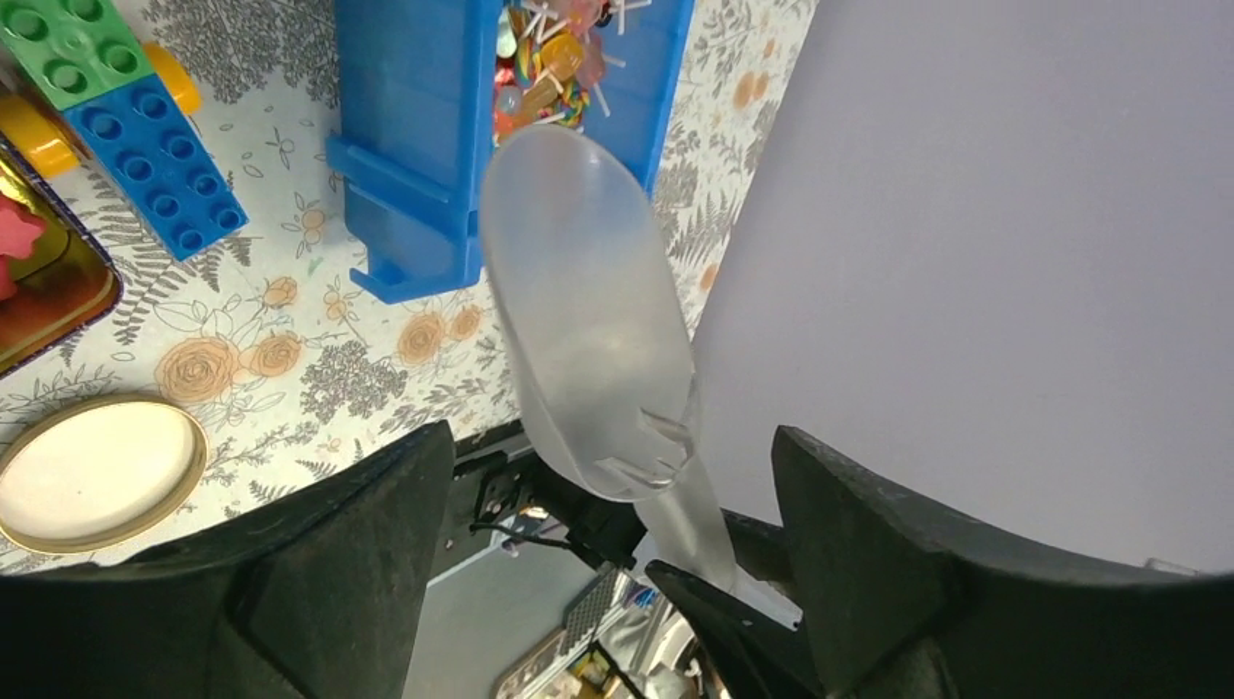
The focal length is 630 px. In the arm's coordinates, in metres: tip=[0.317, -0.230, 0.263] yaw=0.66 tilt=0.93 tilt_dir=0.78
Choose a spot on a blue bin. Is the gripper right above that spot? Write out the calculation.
Blue bin: pixel (409, 152)
Where the gripper would land: (190, 182)
Gap right in the image ≈ 0.087 m
Gap up in the image ≈ -0.018 m (measured in the arm's xy plane; from this camera angle, the point appears above the landing spot)
Image right, in the arm's axes = (cos(yaw), sin(yaw)) = (cos(0.66), sin(0.66)) = (0.790, 0.613)
Image up, in the arm's axes = (-sin(yaw), cos(yaw)) = (-0.613, 0.790)
Move = gap right · image right + gap up · image up = 0.087 · (0.790, 0.613) + (-0.018) · (-0.613, 0.790) = (0.080, 0.039) m
Target = tip + move = (0.317, -0.230) + (0.080, 0.039) = (0.397, -0.191) m
Length of the move = √(0.080² + 0.039²) = 0.089 m
Lined up (within 0.02 m)? 0.089 ≥ 0.02, so no
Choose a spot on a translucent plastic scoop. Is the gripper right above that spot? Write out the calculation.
Translucent plastic scoop: pixel (601, 357)
Where the gripper would land: (190, 182)
Gap right in the image ≈ 0.024 m
Gap up in the image ≈ -0.006 m
Image right, in the arm's axes = (cos(yaw), sin(yaw)) = (cos(0.66), sin(0.66)) = (0.790, 0.613)
Image up, in the arm's axes = (-sin(yaw), cos(yaw)) = (-0.613, 0.790)
Move = gap right · image right + gap up · image up = 0.024 · (0.790, 0.613) + (-0.006) · (-0.613, 0.790) = (0.023, 0.010) m
Target = tip + move = (0.317, -0.230) + (0.023, 0.010) = (0.340, -0.220) m
Length of the move = √(0.023² + 0.010²) = 0.025 m
Lined up (within 0.02 m)? 0.025 ≥ 0.02, so no
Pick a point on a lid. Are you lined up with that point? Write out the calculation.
Lid: pixel (101, 469)
Where the gripper would land: (190, 182)
Gap right in the image ≈ -0.083 m
Gap up in the image ≈ -0.135 m
Image right, in the arm's axes = (cos(yaw), sin(yaw)) = (cos(0.66), sin(0.66)) = (0.790, 0.613)
Image up, in the arm's axes = (-sin(yaw), cos(yaw)) = (-0.613, 0.790)
Move = gap right · image right + gap up · image up = -0.083 · (0.790, 0.613) + (-0.135) · (-0.613, 0.790) = (0.017, -0.158) m
Target = tip + move = (0.317, -0.230) + (0.017, -0.158) = (0.334, -0.388) m
Length of the move = √(0.017² + (-0.158)²) = 0.159 m
Lined up (within 0.02 m)? 0.159 ≥ 0.02, so no
